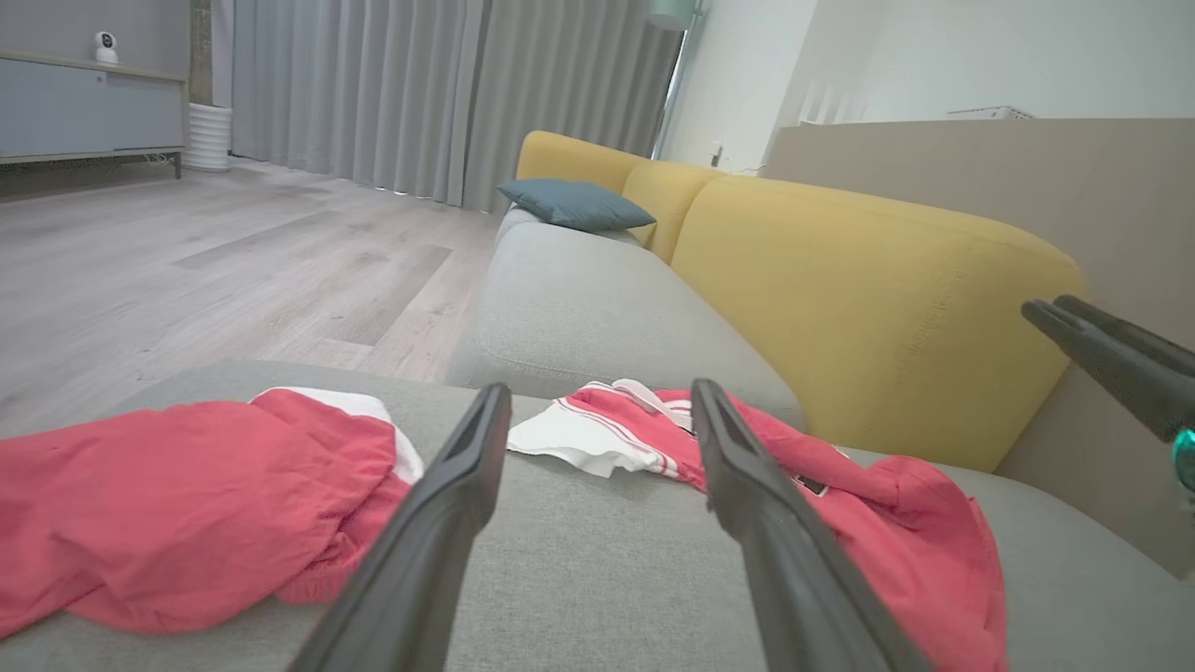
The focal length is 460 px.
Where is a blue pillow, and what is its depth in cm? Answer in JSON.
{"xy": [574, 204], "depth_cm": 165.6}
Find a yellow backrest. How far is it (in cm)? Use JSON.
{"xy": [887, 298], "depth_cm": 67.3}
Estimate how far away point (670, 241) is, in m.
1.72
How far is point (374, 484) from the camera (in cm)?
26.2
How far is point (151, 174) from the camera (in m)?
2.23
